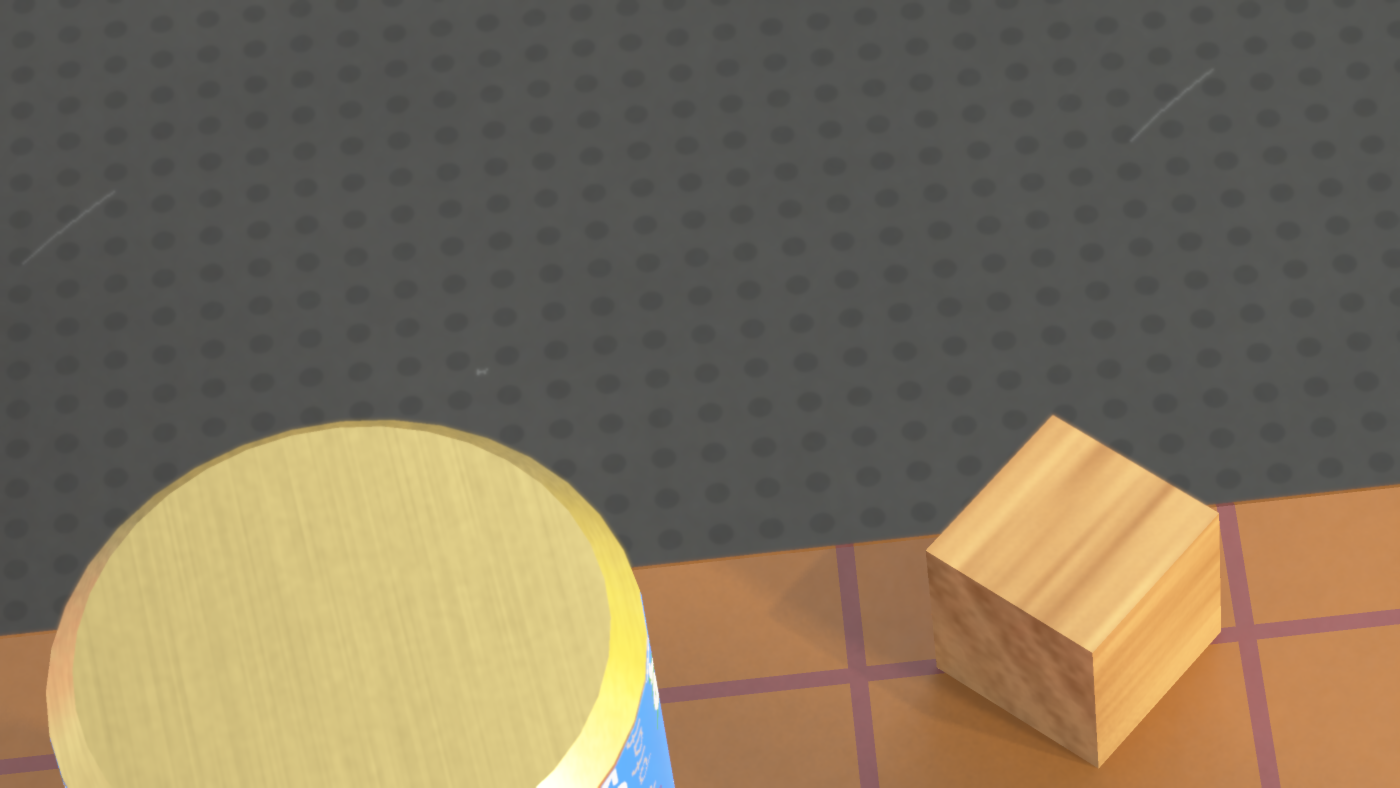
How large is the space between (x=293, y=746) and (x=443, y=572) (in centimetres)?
3.0

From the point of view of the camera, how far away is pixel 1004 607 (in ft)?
2.381

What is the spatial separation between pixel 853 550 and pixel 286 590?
150 mm

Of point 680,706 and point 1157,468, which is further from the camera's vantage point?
point 1157,468

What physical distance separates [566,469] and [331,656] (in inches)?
37.46

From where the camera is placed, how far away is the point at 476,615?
2.071ft

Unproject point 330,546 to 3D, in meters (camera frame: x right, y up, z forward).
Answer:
(-0.046, -0.019, 0.640)

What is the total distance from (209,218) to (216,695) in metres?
1.035

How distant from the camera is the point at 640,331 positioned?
161.1cm

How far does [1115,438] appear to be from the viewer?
1.569 m

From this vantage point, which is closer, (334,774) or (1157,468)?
(334,774)

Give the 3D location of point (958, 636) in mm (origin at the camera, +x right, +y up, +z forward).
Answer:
(37, -35, 742)

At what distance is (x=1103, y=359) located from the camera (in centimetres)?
158.8

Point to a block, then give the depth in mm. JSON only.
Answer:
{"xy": [1075, 590], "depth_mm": 724}

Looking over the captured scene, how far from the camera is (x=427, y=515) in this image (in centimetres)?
64.1

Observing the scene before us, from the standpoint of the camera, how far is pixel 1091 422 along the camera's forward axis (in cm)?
157.4

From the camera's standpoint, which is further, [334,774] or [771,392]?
[771,392]

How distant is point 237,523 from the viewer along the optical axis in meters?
0.643
